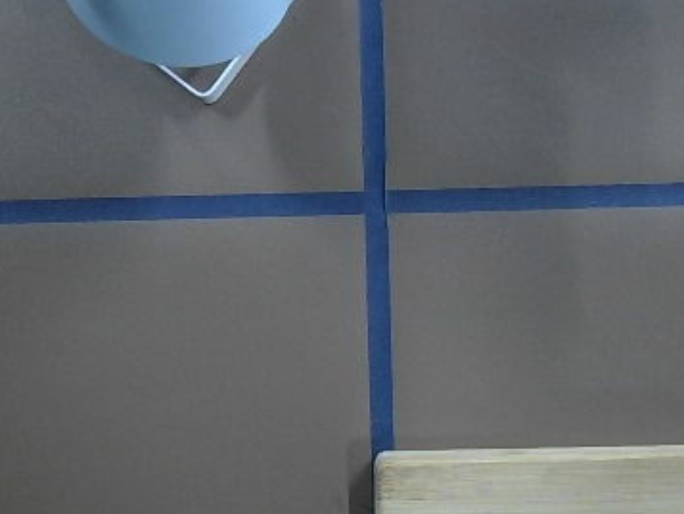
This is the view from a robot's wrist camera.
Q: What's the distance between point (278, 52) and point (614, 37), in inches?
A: 5.6 inches.
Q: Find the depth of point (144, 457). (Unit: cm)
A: 37.6 centimetres.
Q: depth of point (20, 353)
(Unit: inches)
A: 14.9 inches.
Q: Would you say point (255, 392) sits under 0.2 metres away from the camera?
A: No.
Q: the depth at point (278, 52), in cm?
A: 38.1 centimetres.
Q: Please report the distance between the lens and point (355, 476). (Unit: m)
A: 0.374 metres.
